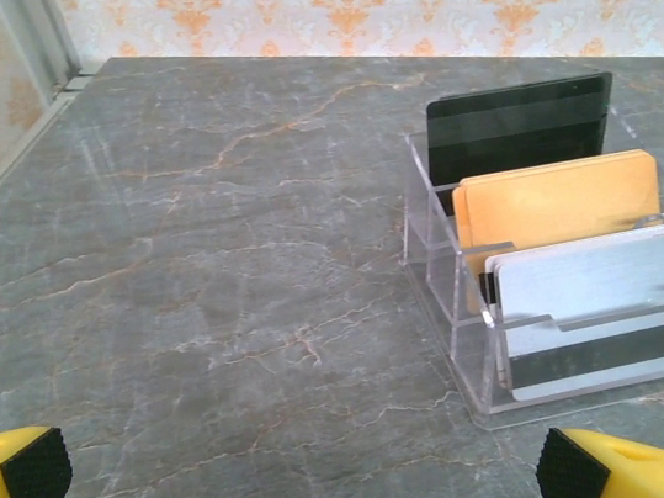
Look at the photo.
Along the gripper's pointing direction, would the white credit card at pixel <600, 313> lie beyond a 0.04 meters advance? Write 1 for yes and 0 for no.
1
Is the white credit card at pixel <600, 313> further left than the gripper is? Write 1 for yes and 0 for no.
0
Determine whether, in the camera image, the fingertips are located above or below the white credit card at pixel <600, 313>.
below
